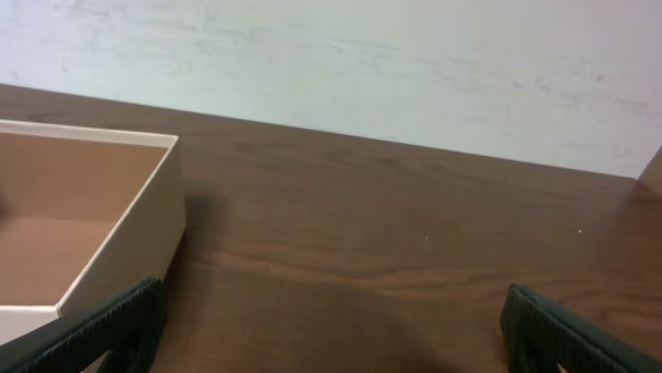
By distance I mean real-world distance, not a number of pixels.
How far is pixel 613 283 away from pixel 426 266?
0.210 meters

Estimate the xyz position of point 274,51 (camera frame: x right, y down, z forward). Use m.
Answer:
(-0.086, -0.205, 0.533)

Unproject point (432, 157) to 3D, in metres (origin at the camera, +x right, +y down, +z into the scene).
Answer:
(0.167, -0.048, 0.582)

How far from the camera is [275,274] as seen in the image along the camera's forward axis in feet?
1.070

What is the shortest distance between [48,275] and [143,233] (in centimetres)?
11.7

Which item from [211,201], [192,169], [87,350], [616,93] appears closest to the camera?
[87,350]

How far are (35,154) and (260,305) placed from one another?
0.229 m

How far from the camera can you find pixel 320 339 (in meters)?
0.277

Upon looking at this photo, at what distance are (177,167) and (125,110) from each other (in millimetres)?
346

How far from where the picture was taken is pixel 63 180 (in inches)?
12.22

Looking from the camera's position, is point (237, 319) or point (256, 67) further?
point (256, 67)

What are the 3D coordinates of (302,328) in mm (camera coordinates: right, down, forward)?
(-23, 113, 283)

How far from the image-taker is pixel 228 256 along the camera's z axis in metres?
0.336

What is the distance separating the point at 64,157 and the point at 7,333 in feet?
0.616

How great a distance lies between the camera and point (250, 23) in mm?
512

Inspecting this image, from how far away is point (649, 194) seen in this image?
57.9 cm

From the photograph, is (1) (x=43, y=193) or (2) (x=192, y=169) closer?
(1) (x=43, y=193)

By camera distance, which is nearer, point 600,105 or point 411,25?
point 411,25

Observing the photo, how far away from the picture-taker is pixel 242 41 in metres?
0.528

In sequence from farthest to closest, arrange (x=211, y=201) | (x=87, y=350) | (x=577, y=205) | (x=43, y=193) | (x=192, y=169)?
(x=577, y=205) > (x=192, y=169) > (x=211, y=201) > (x=43, y=193) > (x=87, y=350)

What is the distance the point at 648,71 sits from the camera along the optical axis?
1.744 ft

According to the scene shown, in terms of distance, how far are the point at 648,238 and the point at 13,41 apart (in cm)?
96.8

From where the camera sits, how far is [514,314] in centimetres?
8.8
